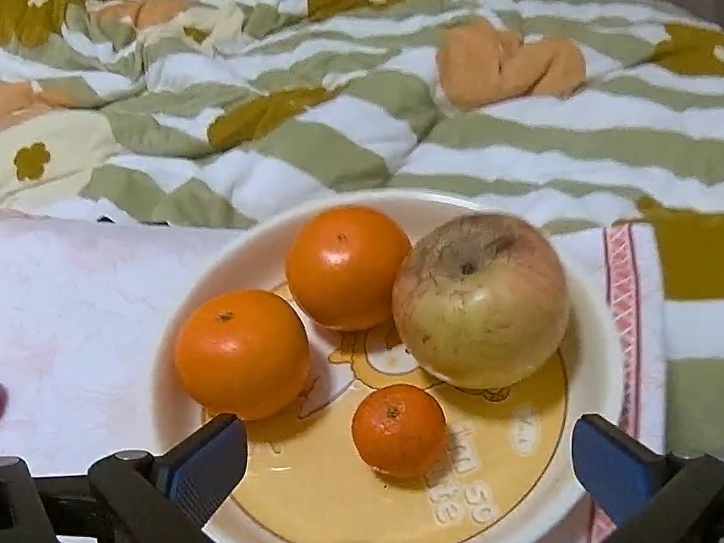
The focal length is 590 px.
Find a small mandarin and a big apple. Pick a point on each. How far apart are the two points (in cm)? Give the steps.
Small mandarin: at (398, 429), depth ≈ 20.9 cm
Big apple: at (480, 303), depth ≈ 20.8 cm
Gap across the image ≈ 5.4 cm
Depth gap = 20.9 − 20.8 = 0.1 cm
Total distance = √(gap across the image² + depth gap²) = √(5.4² + 0.1²) = 5.4 cm
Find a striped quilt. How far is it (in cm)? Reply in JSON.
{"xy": [366, 114], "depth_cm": 68.5}
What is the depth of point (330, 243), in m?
0.26
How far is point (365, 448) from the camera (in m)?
0.21
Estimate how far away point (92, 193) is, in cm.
69.7
